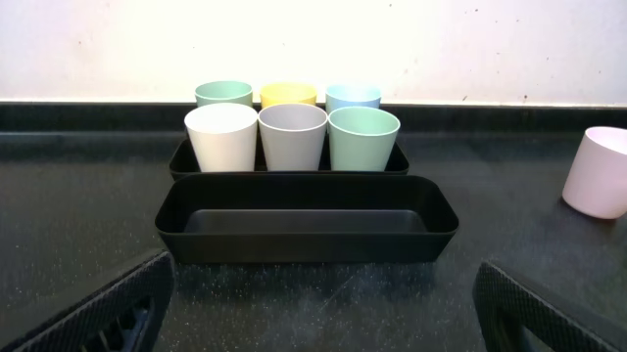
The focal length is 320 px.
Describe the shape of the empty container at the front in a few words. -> Long, open-topped rectangle with rounded corners
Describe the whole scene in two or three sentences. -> Two black trays sit on a dark speckled surface in front of a pale wall, with the front tray empty and several pastel cups grouped at the back one. A single pink cup stands apart on the right. Dark gripper fingers show at the lower left and lower right edges.
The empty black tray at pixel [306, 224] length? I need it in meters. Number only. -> 0.278
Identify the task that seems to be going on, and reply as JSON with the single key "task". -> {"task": "arranging cups in trays"}
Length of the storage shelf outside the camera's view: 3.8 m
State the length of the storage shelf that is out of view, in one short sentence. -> The storage shelf is 3.8 m long.
